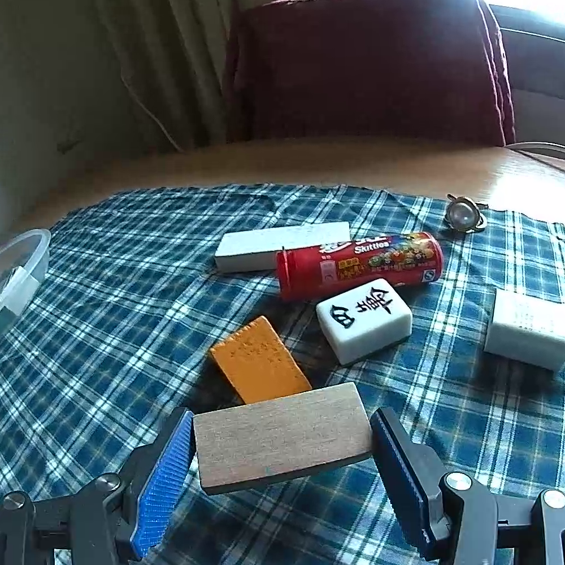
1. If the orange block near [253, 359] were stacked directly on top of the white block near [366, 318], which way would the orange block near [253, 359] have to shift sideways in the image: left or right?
right
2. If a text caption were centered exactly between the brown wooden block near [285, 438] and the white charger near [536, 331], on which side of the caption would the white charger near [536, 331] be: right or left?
right
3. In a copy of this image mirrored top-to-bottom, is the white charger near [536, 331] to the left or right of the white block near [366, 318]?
right
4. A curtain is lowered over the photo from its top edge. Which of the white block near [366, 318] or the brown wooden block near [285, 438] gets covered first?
the white block
